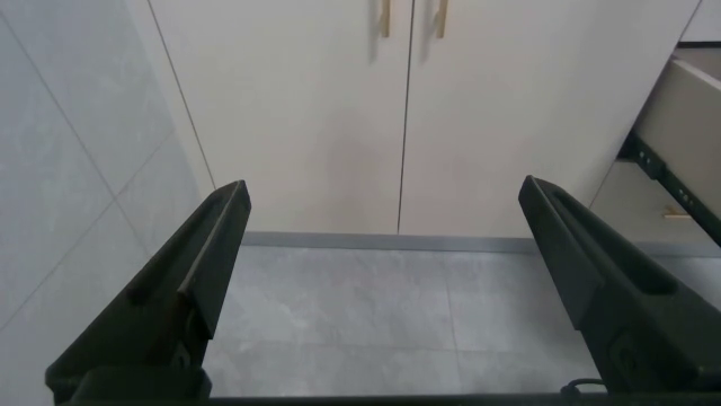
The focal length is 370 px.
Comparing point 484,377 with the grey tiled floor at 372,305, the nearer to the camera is point 484,377.
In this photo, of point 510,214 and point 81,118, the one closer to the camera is point 81,118.
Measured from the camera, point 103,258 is five hundred thirty-two millimetres away.
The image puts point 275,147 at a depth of seven hundred thirty-nine millimetres.
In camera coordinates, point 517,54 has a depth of five hundred eighty-four millimetres.
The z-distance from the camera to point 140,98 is six hundred six millimetres.
